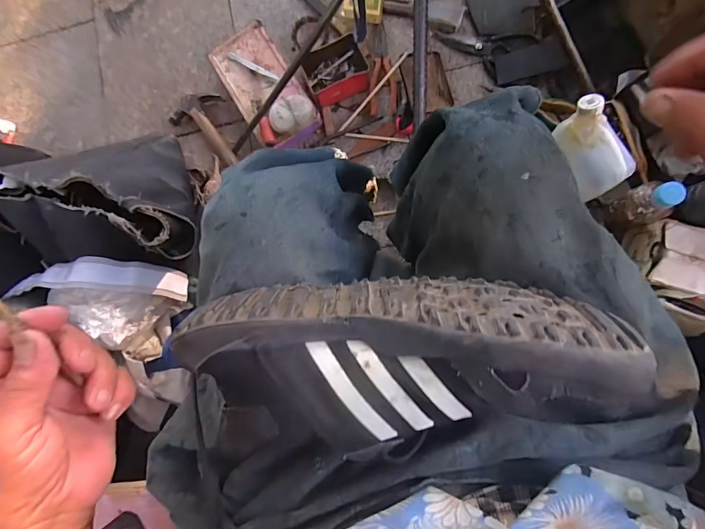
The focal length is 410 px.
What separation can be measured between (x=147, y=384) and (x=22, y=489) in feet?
1.379

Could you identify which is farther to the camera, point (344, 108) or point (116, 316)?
point (344, 108)

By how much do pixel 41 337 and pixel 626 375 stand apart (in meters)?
0.302

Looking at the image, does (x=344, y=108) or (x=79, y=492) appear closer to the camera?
(x=79, y=492)

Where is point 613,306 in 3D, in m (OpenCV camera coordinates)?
(0.181, 0.029, 0.281)

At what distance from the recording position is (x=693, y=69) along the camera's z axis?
0.227 m

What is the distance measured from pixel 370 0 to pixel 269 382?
74.8cm

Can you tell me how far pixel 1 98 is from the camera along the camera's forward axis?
85.1cm

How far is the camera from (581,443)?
24.7 centimetres

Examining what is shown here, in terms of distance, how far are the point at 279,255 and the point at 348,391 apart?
0.121m

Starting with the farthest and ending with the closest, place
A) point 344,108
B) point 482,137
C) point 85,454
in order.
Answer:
1. point 344,108
2. point 482,137
3. point 85,454

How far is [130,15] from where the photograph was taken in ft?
2.694

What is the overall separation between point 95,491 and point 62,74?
897 mm

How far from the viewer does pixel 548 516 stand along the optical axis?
0.731 ft

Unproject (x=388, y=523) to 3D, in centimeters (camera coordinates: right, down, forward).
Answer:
(2.0, 14.6, 22.7)

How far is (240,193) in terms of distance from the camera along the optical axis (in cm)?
30.8

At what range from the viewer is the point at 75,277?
24.15 inches

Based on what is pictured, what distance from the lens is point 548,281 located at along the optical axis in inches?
10.73

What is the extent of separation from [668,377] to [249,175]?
1.147 feet

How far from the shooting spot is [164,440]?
0.329 m

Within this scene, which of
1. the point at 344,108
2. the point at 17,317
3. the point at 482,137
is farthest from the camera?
the point at 344,108

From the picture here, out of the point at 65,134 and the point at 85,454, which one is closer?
the point at 85,454

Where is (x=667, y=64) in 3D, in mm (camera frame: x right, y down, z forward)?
(183, -115, 237)
